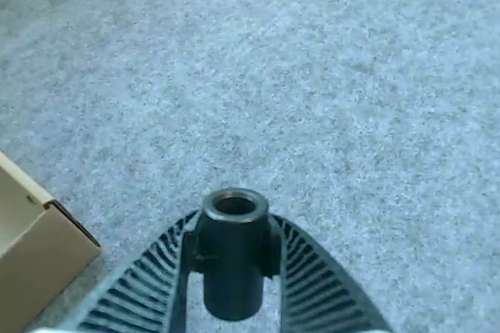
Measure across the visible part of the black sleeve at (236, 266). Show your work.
Real size ≈ 4.1 cm
Opposite edges: (236, 188), (236, 321)
Size in the image = 321 − 188 = 133 px
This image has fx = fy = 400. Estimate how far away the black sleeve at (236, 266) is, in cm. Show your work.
Depth = focal length × real size ÷ size in the image = 400 × 4.1 ÷ 133 = 12.3 cm
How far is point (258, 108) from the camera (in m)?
0.248
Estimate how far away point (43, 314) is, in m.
0.185
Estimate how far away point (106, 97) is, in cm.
26.5
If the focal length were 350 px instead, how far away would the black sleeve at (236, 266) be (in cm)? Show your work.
Depth = focal length × real size ÷ size in the image = 350 × 4.1 ÷ 133 = 10.8 cm
